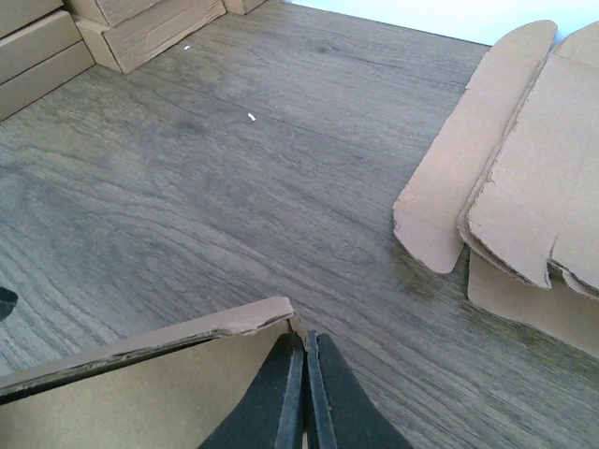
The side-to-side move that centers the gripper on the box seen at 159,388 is 1.5 inches left.
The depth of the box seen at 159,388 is 3.7 inches.
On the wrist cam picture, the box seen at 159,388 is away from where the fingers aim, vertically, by 0.3 inches down.
